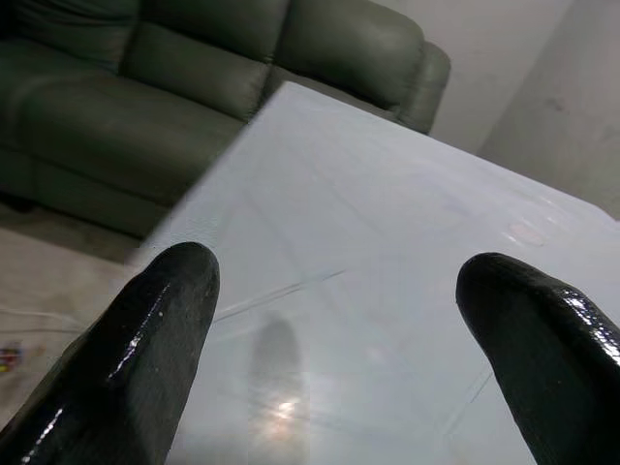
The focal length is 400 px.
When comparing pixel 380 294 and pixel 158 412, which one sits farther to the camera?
pixel 380 294

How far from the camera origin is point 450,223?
44.2cm

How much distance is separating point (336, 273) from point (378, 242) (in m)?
0.078

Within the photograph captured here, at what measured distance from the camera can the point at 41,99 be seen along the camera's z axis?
88.8 centimetres

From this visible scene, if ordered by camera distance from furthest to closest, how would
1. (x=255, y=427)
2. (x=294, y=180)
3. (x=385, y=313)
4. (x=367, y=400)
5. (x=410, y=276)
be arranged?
1. (x=294, y=180)
2. (x=410, y=276)
3. (x=385, y=313)
4. (x=367, y=400)
5. (x=255, y=427)

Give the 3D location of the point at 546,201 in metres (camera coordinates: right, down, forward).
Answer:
(0.432, -0.064, 0.739)

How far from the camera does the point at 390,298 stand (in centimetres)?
26.6

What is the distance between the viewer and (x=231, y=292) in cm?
21.3

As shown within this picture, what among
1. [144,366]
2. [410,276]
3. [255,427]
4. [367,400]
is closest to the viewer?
[144,366]

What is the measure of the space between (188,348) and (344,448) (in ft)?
0.357

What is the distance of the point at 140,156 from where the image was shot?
0.930 metres

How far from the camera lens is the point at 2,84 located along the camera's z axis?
34.30 inches

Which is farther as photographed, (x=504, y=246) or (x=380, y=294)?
(x=504, y=246)

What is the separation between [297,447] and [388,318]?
111mm

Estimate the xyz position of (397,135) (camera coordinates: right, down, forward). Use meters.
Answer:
(0.152, -0.186, 0.730)

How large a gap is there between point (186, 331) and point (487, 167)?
32.02 inches

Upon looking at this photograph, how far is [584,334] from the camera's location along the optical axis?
0.064 meters

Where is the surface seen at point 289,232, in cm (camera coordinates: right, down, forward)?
(-1.9, -0.2, 28.8)

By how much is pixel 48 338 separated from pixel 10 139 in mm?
466

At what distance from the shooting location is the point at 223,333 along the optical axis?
187 millimetres

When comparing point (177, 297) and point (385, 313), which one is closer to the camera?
point (177, 297)

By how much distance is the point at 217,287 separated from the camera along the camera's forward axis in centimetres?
10.4

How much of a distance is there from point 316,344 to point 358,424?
4.5 centimetres
